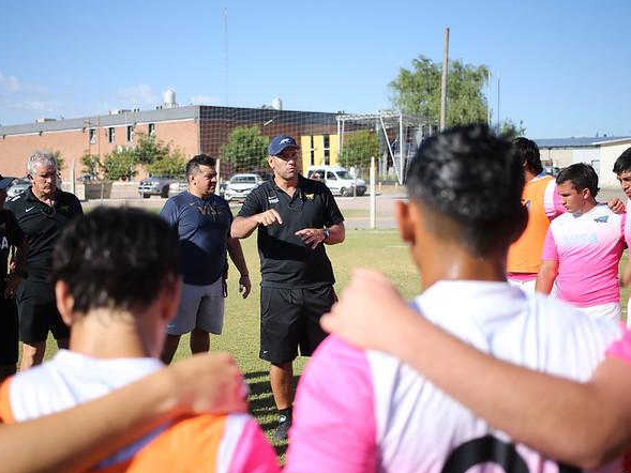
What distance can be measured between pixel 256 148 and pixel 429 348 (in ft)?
174

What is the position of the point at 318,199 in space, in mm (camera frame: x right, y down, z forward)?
(30, -365, 6471)

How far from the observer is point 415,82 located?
74747 mm

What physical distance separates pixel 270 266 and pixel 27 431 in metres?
4.98

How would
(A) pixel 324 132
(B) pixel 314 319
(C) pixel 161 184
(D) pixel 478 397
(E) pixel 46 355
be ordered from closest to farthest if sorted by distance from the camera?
1. (D) pixel 478 397
2. (B) pixel 314 319
3. (E) pixel 46 355
4. (C) pixel 161 184
5. (A) pixel 324 132

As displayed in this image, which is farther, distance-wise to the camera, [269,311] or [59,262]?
[269,311]

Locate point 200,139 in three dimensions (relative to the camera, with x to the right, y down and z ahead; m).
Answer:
(-10.10, -8.53, 57.45)

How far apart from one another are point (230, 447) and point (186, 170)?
5.93m

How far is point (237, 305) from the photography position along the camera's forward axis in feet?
35.9

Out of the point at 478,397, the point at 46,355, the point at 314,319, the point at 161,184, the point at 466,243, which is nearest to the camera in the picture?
the point at 478,397

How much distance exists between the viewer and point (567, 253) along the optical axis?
19.6 ft

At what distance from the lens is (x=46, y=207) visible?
6476mm

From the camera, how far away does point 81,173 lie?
63.1 metres

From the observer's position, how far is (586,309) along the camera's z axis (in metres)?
5.98

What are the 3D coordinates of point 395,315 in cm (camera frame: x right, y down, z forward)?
(15, 15, 127)

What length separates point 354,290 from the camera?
136 cm

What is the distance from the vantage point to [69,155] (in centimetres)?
6969

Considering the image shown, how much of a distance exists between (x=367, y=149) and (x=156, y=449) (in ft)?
197

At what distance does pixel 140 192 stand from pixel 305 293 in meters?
42.2

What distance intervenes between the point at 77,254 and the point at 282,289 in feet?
15.3

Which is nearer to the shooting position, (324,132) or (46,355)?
(46,355)

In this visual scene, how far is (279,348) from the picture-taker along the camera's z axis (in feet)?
19.6

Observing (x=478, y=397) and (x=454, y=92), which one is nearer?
(x=478, y=397)
